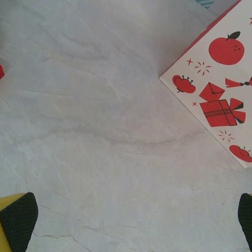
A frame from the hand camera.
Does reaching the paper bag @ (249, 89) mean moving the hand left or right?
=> I'd say right.
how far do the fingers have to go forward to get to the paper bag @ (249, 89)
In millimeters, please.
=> The paper bag @ (249, 89) is 177 mm ahead.
